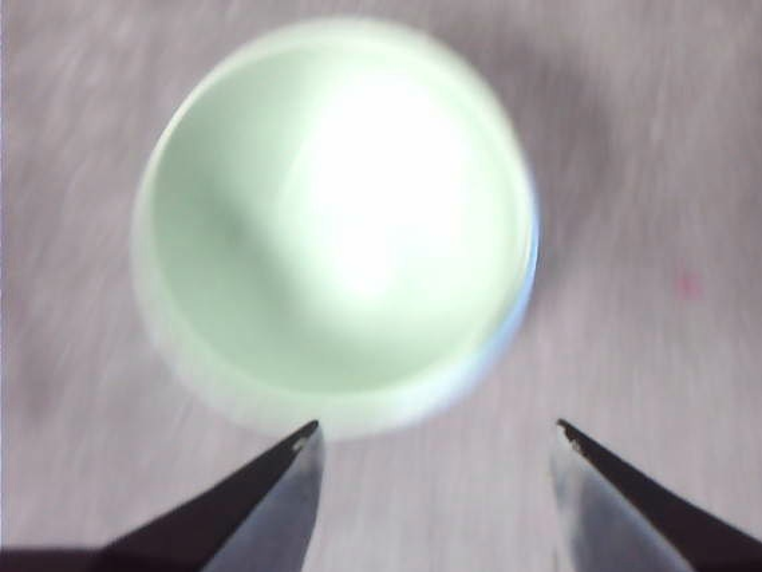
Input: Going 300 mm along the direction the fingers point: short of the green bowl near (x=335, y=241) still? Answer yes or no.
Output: No.
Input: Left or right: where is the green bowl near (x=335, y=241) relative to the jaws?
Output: left
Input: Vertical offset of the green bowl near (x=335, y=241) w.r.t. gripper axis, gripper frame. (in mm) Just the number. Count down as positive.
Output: -3
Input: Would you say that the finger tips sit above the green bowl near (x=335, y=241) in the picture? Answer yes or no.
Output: No.
